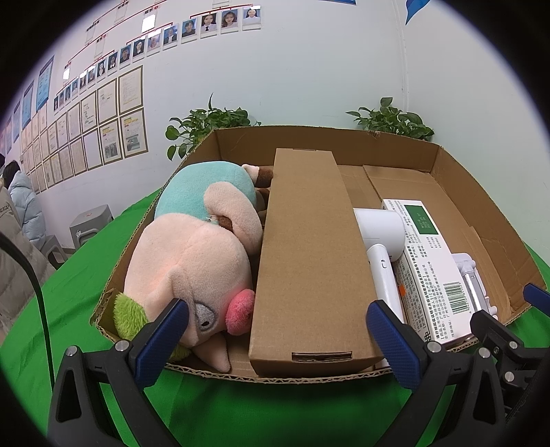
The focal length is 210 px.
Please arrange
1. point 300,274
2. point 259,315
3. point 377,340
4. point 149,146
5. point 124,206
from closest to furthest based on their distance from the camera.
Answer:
point 377,340
point 259,315
point 300,274
point 149,146
point 124,206

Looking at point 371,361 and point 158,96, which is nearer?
point 371,361

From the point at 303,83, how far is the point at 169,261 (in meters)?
1.17

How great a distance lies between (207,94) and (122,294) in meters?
1.24

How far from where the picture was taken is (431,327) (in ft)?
0.42

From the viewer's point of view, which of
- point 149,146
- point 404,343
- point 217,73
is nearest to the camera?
point 404,343

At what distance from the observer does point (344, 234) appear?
0.16m

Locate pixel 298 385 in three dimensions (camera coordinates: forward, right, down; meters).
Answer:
(0.138, 0.017, 0.115)

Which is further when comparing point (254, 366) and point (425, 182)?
point (425, 182)

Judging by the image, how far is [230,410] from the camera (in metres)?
0.12

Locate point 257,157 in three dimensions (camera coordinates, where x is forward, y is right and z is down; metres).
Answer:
(0.358, -0.034, -0.144)

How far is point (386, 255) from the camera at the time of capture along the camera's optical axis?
0.17m

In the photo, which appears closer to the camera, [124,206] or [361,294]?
[361,294]

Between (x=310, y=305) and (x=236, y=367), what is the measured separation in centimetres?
8.4

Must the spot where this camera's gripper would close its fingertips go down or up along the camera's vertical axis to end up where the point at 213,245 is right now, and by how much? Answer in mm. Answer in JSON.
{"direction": "up", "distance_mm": 31}

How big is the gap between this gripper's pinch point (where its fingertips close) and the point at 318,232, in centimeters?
6.1

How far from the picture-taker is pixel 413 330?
0.07 m

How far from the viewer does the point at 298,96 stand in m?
0.95

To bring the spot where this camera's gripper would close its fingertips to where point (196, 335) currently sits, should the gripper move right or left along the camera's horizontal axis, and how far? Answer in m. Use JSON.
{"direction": "left", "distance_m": 0.049}

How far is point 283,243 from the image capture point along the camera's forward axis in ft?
0.51

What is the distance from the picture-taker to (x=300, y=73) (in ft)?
2.87

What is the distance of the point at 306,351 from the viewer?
10.0 centimetres

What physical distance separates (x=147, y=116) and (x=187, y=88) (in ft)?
1.08

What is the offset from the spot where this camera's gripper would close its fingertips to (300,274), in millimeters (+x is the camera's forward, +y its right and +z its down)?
(7, 16, -11)

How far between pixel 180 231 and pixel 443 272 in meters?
0.23

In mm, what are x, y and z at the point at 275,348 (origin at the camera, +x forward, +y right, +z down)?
(102, -1, 58)

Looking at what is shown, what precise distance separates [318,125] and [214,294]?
3.807 ft
